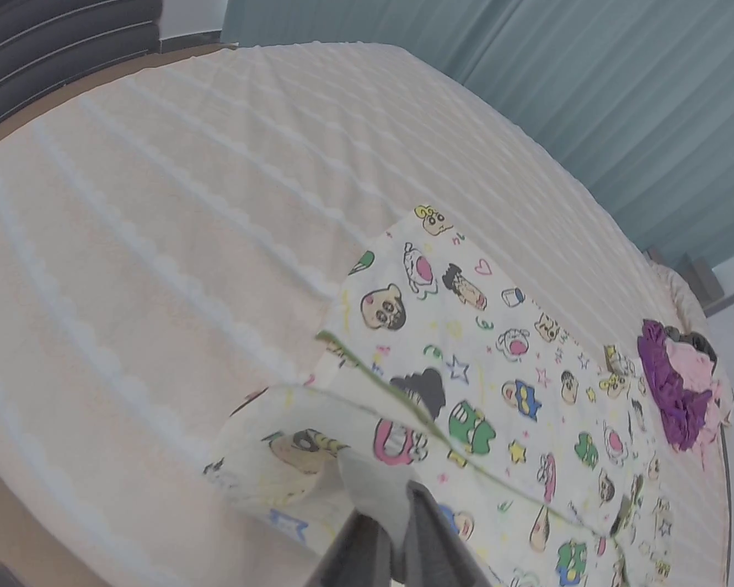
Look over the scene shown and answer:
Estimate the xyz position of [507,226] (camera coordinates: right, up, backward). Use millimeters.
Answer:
(230, 117, -442)

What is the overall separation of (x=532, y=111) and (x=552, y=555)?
160.5cm

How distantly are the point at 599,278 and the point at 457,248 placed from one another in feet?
1.490

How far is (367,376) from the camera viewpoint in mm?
201

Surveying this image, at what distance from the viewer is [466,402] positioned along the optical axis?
0.221m

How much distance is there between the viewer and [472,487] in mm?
177

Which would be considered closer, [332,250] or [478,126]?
[332,250]

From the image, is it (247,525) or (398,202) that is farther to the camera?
(398,202)

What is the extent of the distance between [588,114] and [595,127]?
6.6 cm

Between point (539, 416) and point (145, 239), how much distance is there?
15.82 inches

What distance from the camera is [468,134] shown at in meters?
0.632

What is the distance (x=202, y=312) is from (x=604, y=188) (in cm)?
171.9

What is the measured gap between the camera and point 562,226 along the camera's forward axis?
1.878ft

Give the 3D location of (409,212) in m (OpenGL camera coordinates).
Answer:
(0.051, 0.101, -0.350)

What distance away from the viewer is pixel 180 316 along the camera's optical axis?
0.186 metres

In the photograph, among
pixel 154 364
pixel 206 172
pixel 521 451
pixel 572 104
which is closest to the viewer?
pixel 154 364

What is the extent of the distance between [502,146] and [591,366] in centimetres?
63.0

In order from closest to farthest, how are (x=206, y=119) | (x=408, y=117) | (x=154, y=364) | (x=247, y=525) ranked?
(x=247, y=525)
(x=154, y=364)
(x=206, y=119)
(x=408, y=117)

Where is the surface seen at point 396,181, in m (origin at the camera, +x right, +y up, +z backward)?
(0.037, 0.152, -0.380)

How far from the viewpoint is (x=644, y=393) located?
1.174ft

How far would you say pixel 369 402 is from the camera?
192 mm

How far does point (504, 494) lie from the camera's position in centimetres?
18.2

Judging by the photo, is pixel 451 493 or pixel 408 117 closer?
pixel 451 493
